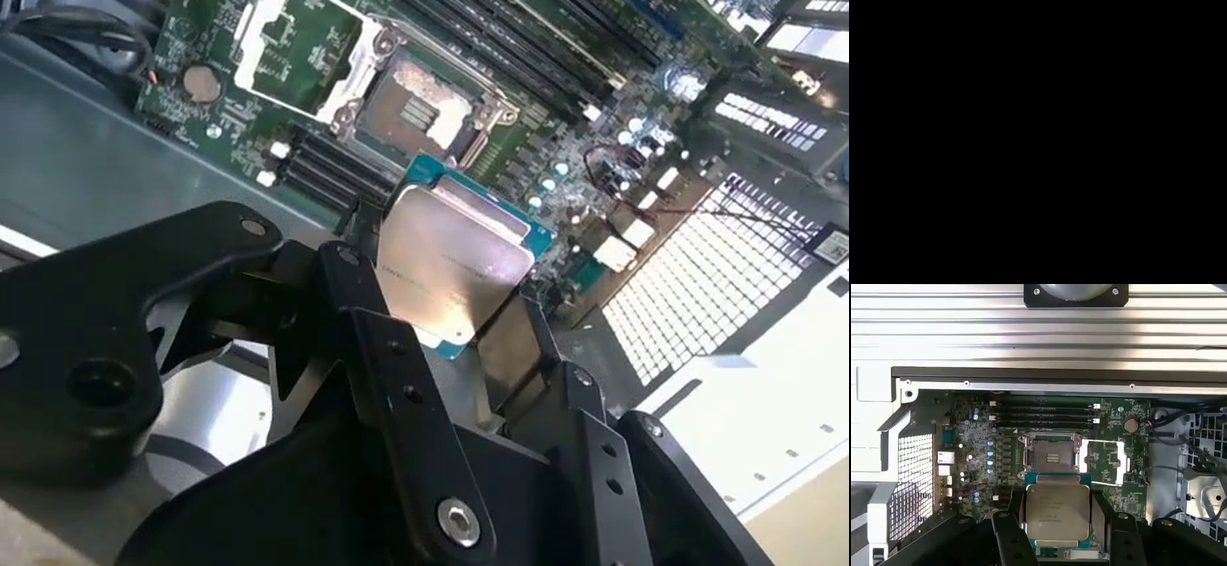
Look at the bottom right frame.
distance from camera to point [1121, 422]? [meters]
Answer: 0.343 m.
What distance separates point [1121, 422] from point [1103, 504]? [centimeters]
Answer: 22.9 cm.
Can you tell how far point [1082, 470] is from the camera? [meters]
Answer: 0.337 m.
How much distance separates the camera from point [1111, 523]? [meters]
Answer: 0.104 m.
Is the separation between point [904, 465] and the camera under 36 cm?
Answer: Yes.
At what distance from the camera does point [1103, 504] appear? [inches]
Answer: 5.4 in.
